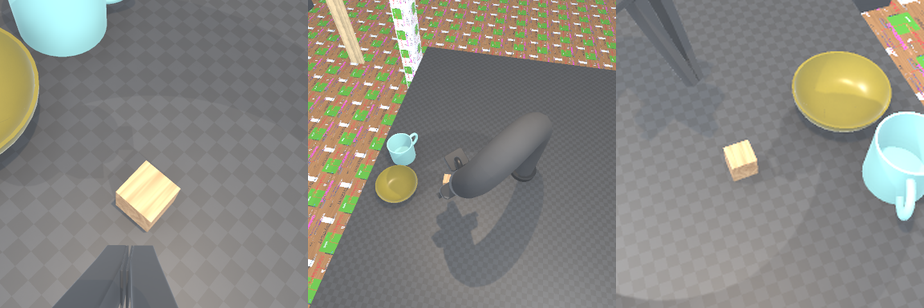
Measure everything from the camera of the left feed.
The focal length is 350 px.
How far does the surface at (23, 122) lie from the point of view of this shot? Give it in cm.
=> The depth is 25.3 centimeters.
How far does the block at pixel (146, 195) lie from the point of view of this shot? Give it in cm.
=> The depth is 24.7 centimeters.
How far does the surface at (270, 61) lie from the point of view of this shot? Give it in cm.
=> The depth is 35.3 centimeters.
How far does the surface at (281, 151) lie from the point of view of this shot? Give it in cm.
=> The depth is 31.1 centimeters.
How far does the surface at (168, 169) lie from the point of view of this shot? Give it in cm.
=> The depth is 29.3 centimeters.
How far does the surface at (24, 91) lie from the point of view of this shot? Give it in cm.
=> The depth is 29.2 centimeters.
